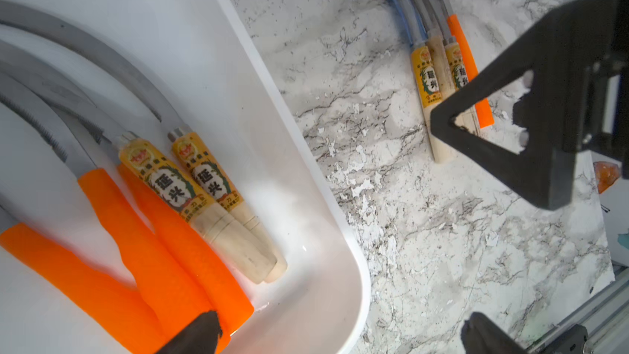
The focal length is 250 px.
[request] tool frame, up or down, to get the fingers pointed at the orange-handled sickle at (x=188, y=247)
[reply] down
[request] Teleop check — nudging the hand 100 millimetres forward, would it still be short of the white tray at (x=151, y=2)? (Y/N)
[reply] Y
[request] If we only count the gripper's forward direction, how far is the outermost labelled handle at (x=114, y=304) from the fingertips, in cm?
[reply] approx. 4.9 centimetres
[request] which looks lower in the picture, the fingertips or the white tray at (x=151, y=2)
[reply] the fingertips
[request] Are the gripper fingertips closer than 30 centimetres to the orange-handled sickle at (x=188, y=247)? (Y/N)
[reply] Y
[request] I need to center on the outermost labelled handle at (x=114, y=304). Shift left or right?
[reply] left
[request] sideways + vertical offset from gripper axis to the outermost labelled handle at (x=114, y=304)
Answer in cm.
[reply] left: 14.5 centimetres; down: 5.4 centimetres
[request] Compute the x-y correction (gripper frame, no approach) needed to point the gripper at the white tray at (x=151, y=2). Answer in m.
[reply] left: 0.151 metres; up: 0.117 metres
